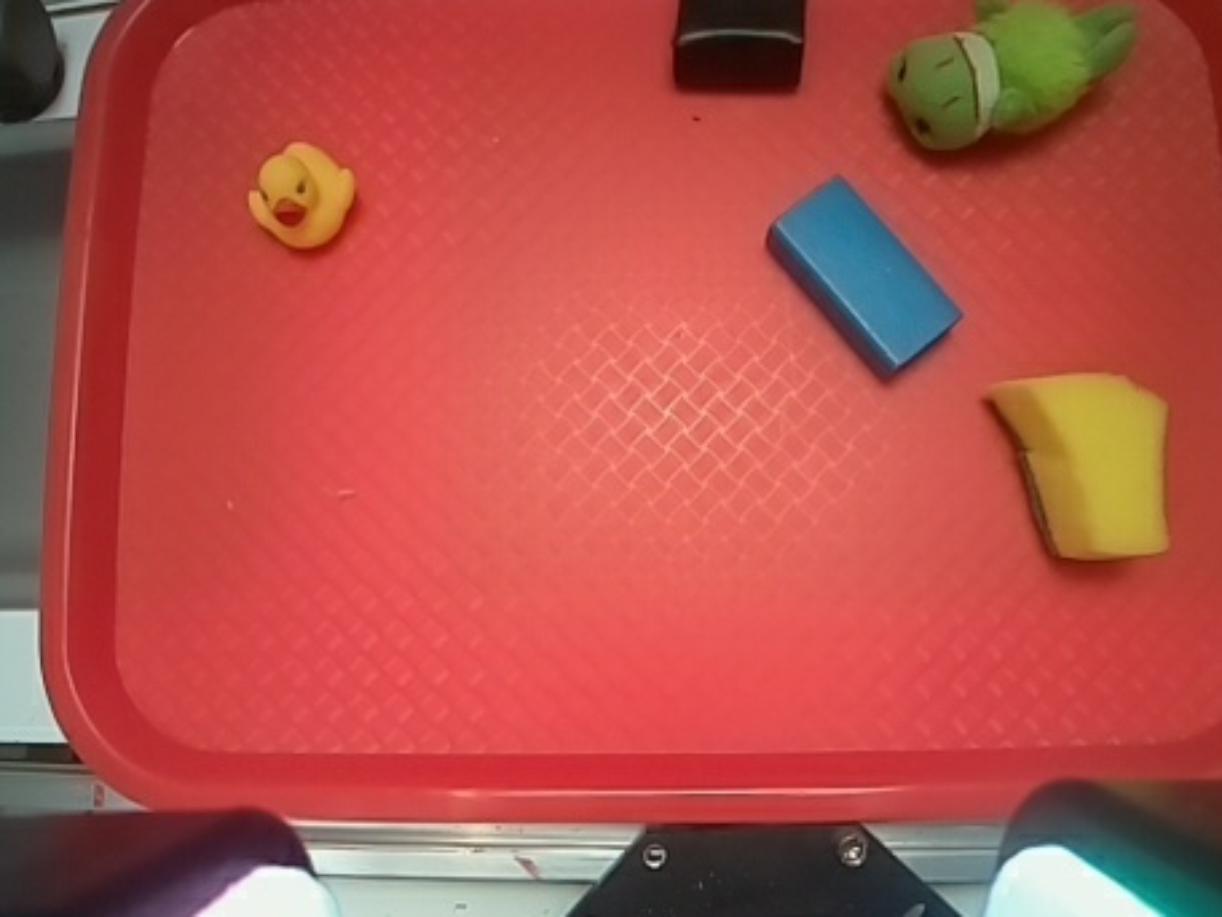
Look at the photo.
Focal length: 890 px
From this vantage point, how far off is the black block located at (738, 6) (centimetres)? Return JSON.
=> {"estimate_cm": 27.8}
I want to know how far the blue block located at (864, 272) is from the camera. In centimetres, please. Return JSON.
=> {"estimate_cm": 27.5}
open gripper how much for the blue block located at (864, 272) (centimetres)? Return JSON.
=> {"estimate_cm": 3.2}
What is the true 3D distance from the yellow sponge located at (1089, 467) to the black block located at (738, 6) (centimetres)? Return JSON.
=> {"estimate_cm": 18.2}
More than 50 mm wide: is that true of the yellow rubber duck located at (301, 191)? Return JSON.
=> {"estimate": false}
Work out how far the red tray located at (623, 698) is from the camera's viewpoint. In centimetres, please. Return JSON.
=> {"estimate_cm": 28.4}
